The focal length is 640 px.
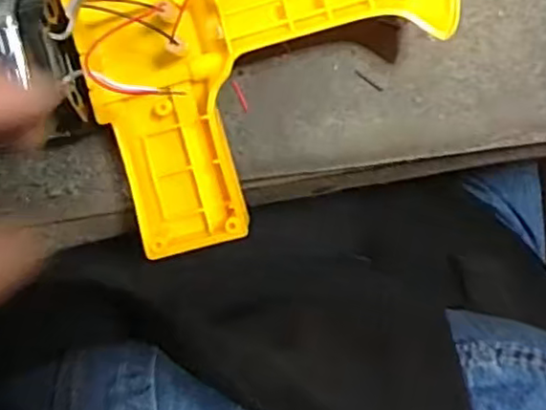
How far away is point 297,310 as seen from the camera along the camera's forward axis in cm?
25.8

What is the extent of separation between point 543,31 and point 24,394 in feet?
0.866

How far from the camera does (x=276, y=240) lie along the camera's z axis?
320mm

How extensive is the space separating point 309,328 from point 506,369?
6.6 cm

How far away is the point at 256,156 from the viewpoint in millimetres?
283

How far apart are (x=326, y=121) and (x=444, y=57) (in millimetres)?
59

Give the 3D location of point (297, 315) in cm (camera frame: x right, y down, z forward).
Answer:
(0.9, 4.2, 25.3)

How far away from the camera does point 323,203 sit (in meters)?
0.355

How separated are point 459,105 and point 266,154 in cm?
8.6

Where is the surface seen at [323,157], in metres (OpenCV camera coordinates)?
(0.022, -0.022, 0.286)

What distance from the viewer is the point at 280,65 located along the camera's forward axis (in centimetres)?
27.9

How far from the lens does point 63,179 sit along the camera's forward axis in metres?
0.277

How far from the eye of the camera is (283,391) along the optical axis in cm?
21.4

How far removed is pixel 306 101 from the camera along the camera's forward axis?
0.283 metres

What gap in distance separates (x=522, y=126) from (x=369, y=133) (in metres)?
0.065

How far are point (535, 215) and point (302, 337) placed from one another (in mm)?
292

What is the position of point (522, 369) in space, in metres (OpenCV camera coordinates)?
(0.077, 0.050, 0.216)

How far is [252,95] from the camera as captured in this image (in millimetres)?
280
